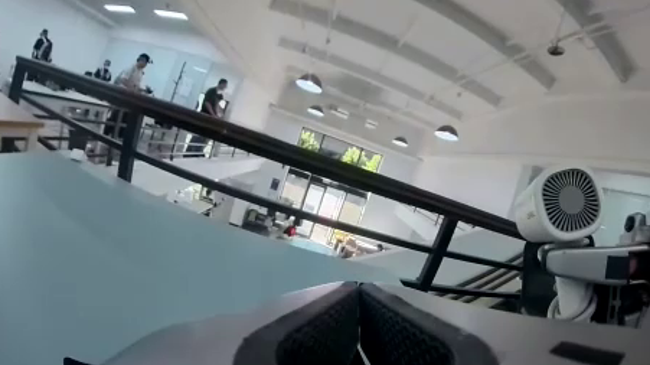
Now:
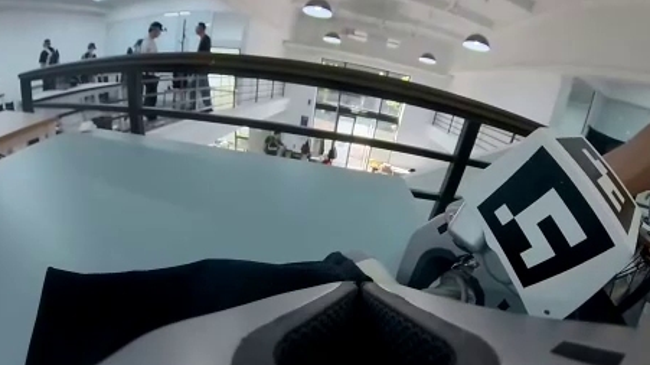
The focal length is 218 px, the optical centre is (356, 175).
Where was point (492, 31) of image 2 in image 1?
[461, 122]
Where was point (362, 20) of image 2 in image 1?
[346, 100]
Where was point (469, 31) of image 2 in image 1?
[440, 121]
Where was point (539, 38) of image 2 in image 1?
[503, 130]
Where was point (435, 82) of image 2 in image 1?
[407, 168]
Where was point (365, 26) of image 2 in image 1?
[347, 105]
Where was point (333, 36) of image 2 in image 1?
[317, 109]
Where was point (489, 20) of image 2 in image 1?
[459, 113]
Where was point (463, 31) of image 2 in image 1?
[435, 120]
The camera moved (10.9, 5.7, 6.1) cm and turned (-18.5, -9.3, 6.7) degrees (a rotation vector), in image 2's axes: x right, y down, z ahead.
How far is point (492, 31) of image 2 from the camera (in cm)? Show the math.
In image 1: (461, 122)
Lens distortion: too large to triangulate
Depth ≈ 458.6 cm
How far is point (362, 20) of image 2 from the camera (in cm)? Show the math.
In image 1: (346, 100)
Lens distortion: too large to triangulate
Depth ≈ 550.6 cm
